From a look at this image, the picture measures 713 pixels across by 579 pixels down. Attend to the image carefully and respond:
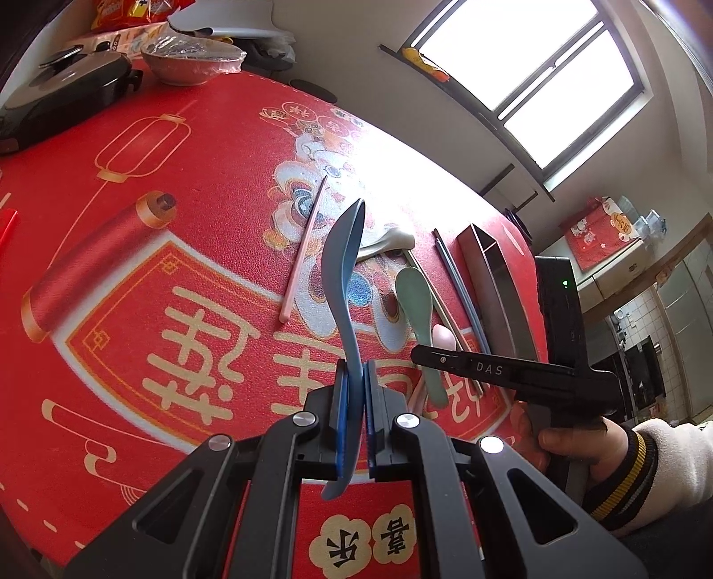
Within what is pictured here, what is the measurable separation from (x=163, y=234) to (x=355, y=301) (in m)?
0.18

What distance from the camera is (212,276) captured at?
0.627ft

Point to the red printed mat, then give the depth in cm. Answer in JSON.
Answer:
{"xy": [133, 267], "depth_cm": 15.5}

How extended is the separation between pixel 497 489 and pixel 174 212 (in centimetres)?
27.1

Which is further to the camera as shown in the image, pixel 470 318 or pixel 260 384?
pixel 470 318

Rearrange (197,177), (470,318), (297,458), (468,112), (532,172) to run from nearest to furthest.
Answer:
(297,458)
(197,177)
(470,318)
(468,112)
(532,172)

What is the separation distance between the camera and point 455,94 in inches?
40.11

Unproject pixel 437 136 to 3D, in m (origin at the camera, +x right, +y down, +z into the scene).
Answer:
(0.441, -0.851, 1.235)

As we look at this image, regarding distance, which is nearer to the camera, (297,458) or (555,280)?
(297,458)

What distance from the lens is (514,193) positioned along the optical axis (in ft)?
5.00

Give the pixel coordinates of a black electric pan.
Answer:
[57, 98]

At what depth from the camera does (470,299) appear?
36.9 centimetres

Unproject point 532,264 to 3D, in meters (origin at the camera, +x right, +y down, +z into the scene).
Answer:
(0.570, -0.101, 0.741)

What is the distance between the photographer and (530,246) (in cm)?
137.6

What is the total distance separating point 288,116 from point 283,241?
301 millimetres

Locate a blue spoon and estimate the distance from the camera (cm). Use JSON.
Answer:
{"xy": [346, 267], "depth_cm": 12.5}

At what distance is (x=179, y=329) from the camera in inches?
6.23

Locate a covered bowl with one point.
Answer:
[194,62]

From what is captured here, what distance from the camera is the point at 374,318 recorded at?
0.26 metres

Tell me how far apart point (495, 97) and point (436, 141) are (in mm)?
507

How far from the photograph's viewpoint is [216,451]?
0.06 meters
